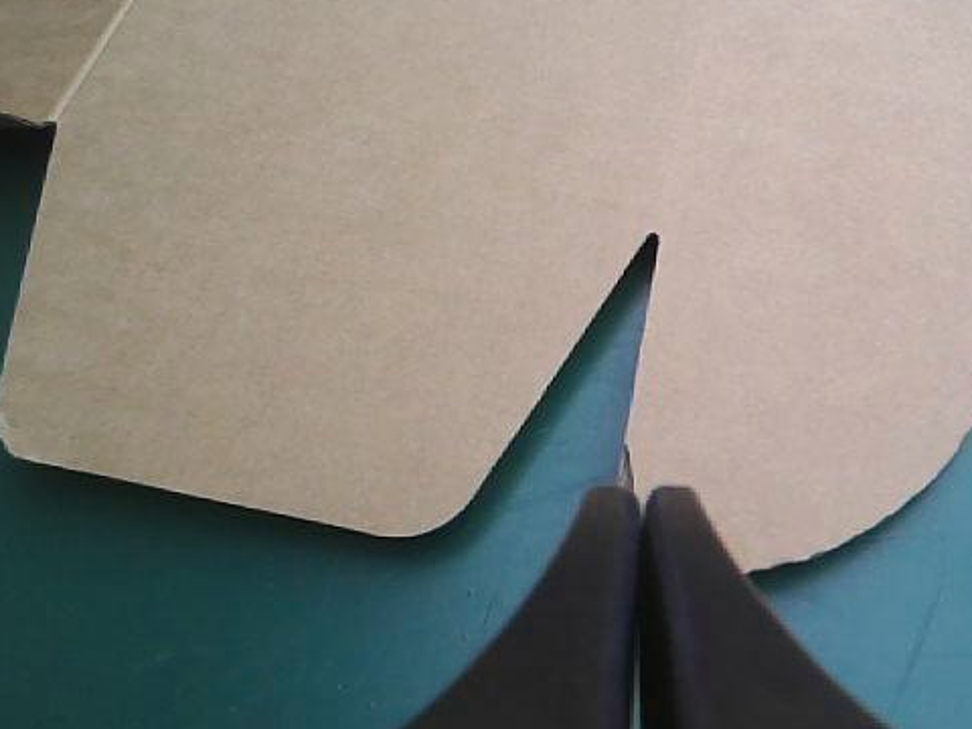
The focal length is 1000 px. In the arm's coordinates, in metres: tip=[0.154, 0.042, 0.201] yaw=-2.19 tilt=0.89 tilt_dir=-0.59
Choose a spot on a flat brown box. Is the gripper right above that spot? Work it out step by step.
Flat brown box: at (489, 120)
Spot straight below the gripper: (643, 709)
Error right in the picture ~ -0.049 m
Error up in the picture ~ 0.167 m
Picture right, in the arm's axes = (cos(yaw), sin(yaw)) = (cos(-2.19), sin(-2.19)) = (-0.580, -0.814)
Picture up, in the arm's axes = (-sin(yaw), cos(yaw)) = (0.814, -0.580)
Move = error right * picture right + error up * picture up = -0.049 * (-0.580, -0.814) + 0.167 * (0.814, -0.580) = (0.164, -0.057) m
Goal = tip + move = (0.154, 0.042) + (0.164, -0.057) = (0.318, -0.015) m
Length of the move = sqrt(0.164**2 + (-0.057)**2) = 0.174 m
Lined up (within 0.02 m)? 0.174 >= 0.02, so no
